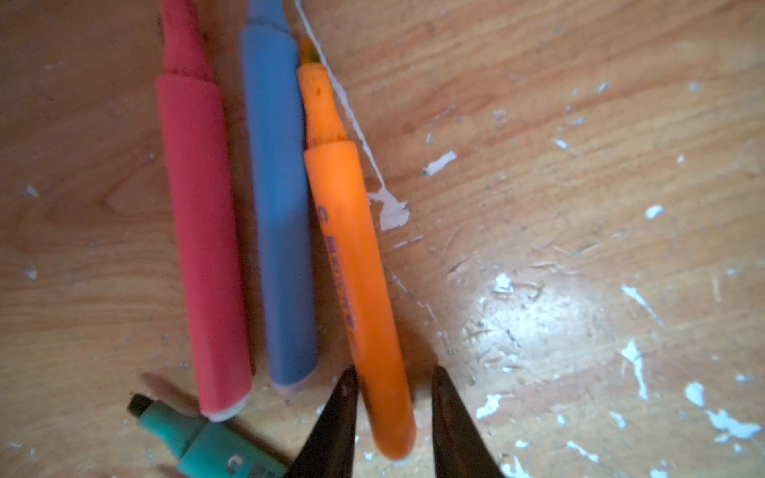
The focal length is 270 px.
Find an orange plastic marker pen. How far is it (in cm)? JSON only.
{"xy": [333, 165], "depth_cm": 7.2}
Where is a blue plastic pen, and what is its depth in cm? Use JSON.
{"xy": [269, 48], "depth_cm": 6.8}
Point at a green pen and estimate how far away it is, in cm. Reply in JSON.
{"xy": [213, 453], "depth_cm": 9.5}
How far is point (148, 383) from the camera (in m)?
0.102
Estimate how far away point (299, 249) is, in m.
0.080
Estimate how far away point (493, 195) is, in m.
0.085
